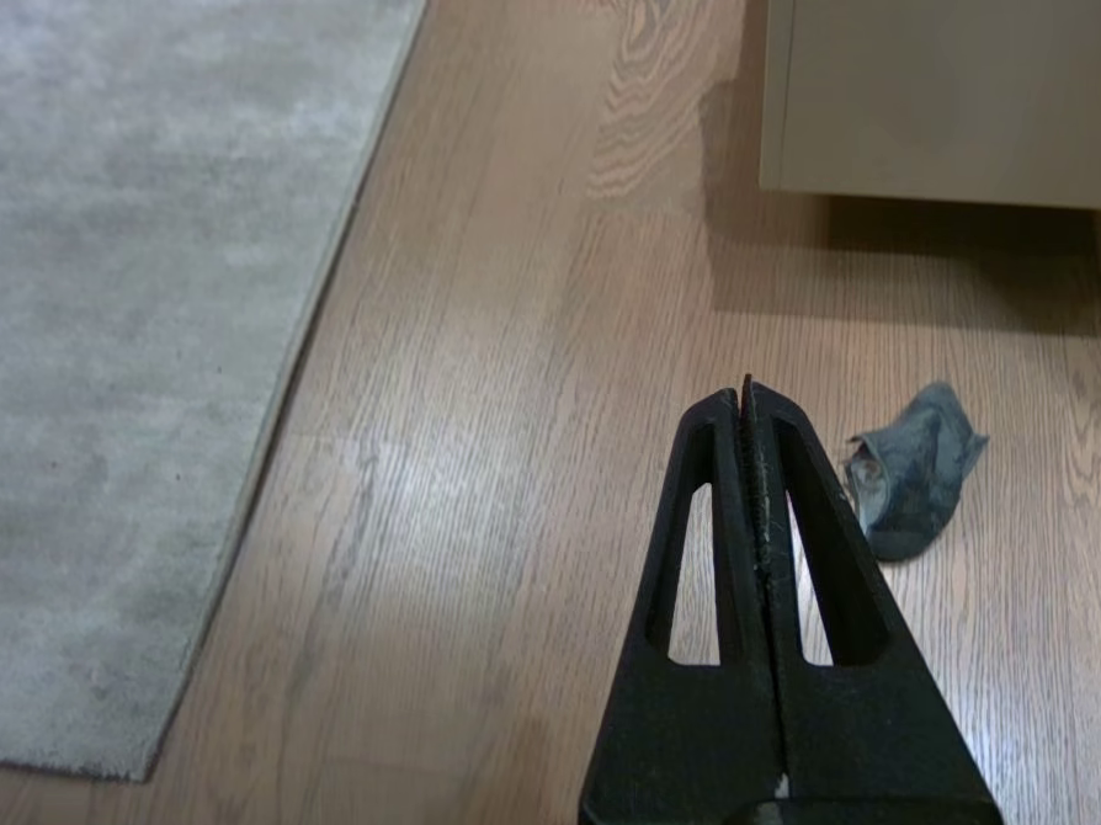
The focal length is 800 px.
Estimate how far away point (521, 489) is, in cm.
77.3
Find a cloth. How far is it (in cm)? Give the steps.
Pixel: (909, 480)
Opposite edges: (883, 427), (948, 521)
Apparent span = sqrt((948 - 883)^2 + (521 - 427)^2) = 114 px
True span: about 10.1 cm
Distance from the camera = focal length * true span / apparent span = 800 * 10.1 / 114 = 70.9 cm
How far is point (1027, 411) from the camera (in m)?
0.778
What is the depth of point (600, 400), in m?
0.806
